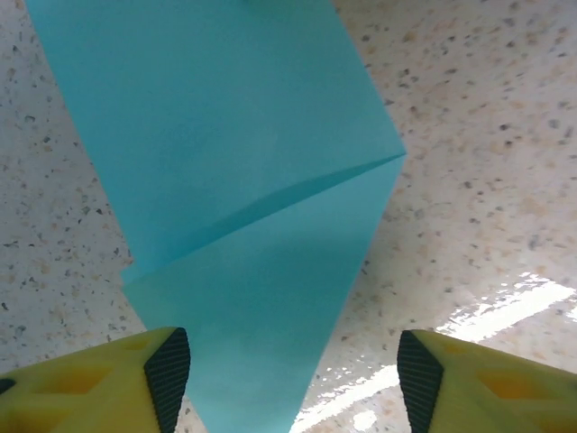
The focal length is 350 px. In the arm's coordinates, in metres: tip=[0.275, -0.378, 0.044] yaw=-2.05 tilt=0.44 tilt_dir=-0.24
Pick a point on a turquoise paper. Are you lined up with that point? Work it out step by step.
Turquoise paper: at (243, 144)
Where the gripper would land: (303, 308)
Error right in the image ≈ -0.021 m
Error up in the image ≈ 0.058 m
Image right, in the arm's axes = (cos(yaw), sin(yaw)) = (cos(-2.05), sin(-2.05)) = (-0.461, -0.887)
Image up, in the arm's axes = (-sin(yaw), cos(yaw)) = (0.887, -0.461)
Move = error right × image right + error up × image up = -0.021 × (-0.461, -0.887) + 0.058 × (0.887, -0.461) = (0.061, -0.008) m
Goal = tip + move = (0.275, -0.378) + (0.061, -0.008) = (0.336, -0.386) m
Distance to move = √(0.061² + (-0.008)²) = 0.062 m
Lined up (within 0.02 m)? 0.062 ≥ 0.02, so no
